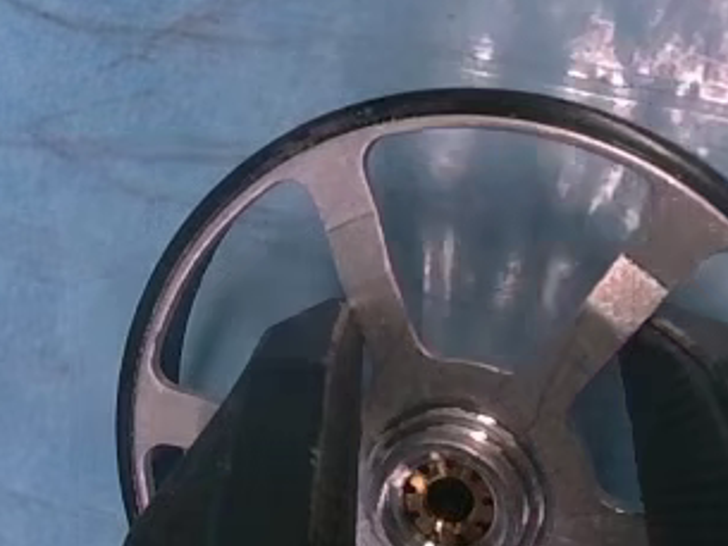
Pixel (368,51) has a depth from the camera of 5.4 inches.
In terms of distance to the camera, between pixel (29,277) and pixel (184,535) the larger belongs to pixel (29,277).
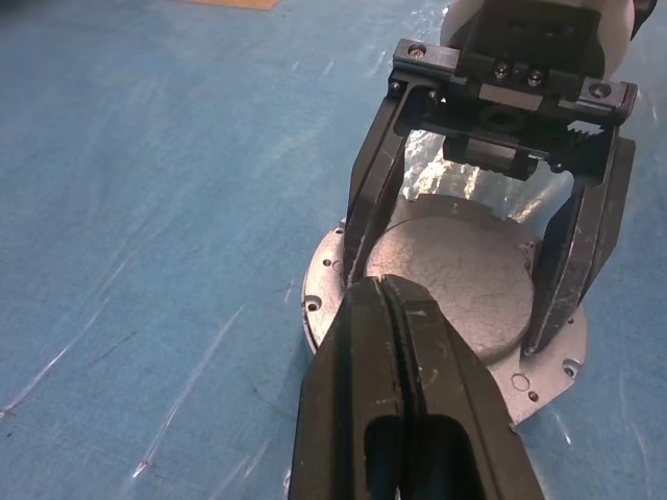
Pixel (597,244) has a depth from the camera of 4.6 inches.
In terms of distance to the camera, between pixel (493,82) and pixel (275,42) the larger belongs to pixel (275,42).
